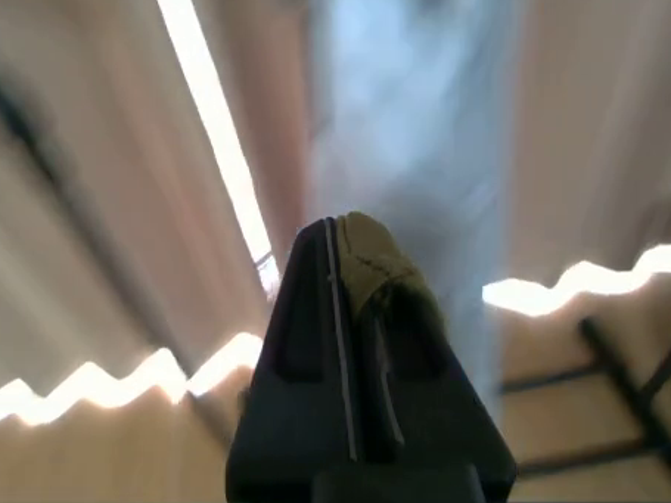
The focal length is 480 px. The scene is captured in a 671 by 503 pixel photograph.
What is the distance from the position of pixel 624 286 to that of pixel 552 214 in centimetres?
31.3

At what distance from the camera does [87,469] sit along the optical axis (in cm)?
95.0

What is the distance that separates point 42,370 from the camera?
95.0 cm

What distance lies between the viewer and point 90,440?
99.1 cm

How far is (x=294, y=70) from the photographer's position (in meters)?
0.63

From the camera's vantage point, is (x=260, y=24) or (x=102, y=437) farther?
(x=102, y=437)

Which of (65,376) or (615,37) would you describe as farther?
(65,376)

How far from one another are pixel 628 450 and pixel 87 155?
1.02 metres

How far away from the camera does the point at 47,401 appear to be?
103.7cm

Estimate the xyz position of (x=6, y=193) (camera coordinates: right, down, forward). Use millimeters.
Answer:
(-477, -84, 661)

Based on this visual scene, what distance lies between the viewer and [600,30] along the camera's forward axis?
66.2 centimetres

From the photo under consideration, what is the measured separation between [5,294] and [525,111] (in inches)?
35.41

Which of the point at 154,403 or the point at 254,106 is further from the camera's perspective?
the point at 154,403

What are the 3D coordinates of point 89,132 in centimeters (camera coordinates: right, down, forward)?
(-33.2, -16.1, 62.3)

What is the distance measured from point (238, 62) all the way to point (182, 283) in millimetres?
411

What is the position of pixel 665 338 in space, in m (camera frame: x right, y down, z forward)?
(0.664, 0.176, 1.006)

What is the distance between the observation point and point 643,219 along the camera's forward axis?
3.007ft

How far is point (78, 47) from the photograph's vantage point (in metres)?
0.55

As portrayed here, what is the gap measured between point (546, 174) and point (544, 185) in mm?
21

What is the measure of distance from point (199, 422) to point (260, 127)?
0.66 metres

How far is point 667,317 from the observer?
1039 millimetres
